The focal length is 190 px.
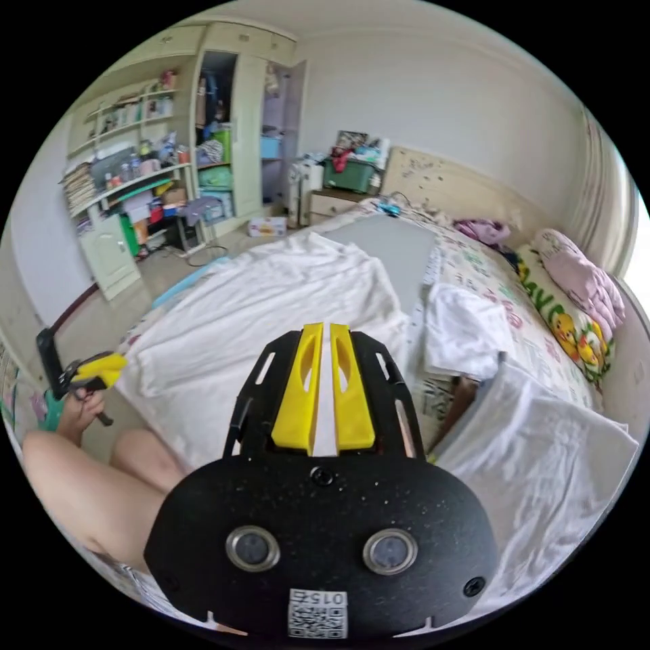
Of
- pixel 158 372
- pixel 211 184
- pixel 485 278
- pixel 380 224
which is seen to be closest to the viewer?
pixel 158 372

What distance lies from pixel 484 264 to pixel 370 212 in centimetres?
89.5

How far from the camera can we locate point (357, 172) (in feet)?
4.96

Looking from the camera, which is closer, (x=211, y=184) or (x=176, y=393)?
(x=176, y=393)

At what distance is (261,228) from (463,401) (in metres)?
2.23

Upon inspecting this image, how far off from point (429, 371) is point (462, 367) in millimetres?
73

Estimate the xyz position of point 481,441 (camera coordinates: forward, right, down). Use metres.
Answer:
(0.160, 0.191, 0.137)

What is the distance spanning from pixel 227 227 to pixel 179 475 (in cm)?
245.9

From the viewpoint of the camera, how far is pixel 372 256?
69.2cm

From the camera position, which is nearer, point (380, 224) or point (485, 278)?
point (485, 278)

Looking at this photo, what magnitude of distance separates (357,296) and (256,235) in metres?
1.91

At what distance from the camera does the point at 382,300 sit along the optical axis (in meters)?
0.51

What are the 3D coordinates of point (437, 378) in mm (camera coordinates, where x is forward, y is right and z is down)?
(361, 242, 107)

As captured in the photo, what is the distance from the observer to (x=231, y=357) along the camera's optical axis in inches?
13.78

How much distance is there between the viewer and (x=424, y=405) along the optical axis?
1.079 ft

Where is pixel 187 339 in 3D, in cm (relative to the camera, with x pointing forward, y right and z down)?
(36.3, -30.5, 2.4)

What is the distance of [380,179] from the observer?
1.64 m

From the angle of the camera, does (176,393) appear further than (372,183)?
No

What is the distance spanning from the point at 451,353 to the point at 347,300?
286mm

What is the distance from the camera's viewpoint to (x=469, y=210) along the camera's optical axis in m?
1.39

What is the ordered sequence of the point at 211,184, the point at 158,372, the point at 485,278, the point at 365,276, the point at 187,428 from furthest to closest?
the point at 211,184
the point at 485,278
the point at 365,276
the point at 158,372
the point at 187,428

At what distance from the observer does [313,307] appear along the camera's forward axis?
1.527 feet

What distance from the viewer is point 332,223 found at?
39.52 inches
